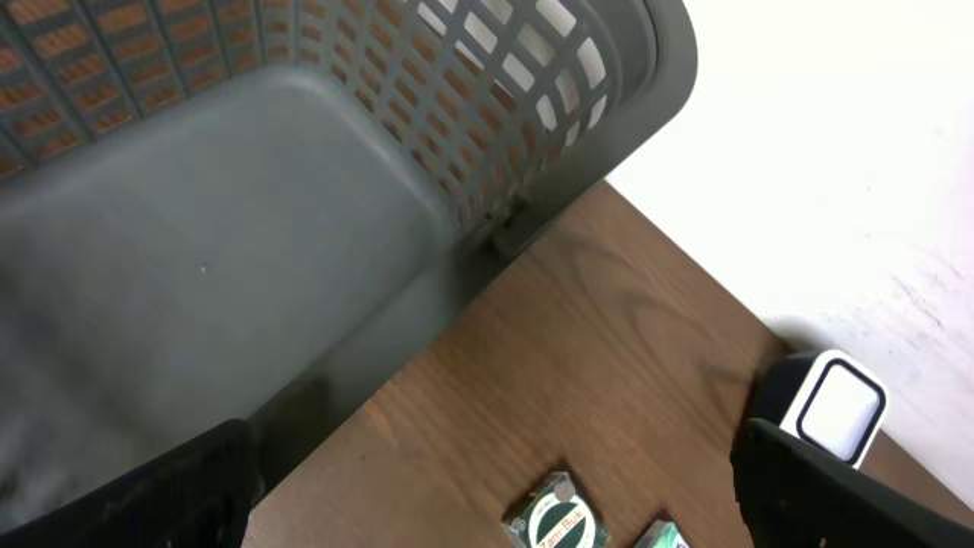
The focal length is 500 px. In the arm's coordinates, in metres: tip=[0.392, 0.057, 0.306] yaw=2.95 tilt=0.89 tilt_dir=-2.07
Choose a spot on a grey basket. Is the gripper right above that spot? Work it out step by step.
Grey basket: pixel (292, 162)
Where the gripper would land: (338, 465)
Offset right in the image ≈ -0.067 m
Offset up in the image ≈ 0.223 m
Image right, in the arm's axes = (cos(yaw), sin(yaw)) = (cos(2.95), sin(2.95)) = (-0.982, 0.190)
Image up, in the arm's axes = (-sin(yaw), cos(yaw)) = (-0.190, -0.982)
Move = offset right · image right + offset up · image up = -0.067 · (-0.982, 0.190) + 0.223 · (-0.190, -0.982) = (0.023, -0.232) m
Goal = tip + move = (0.392, 0.057) + (0.023, -0.232) = (0.415, -0.175) m
Length of the move = √(0.023² + (-0.232)²) = 0.233 m
Lined up (within 0.02 m)? 0.233 ≥ 0.02, so no
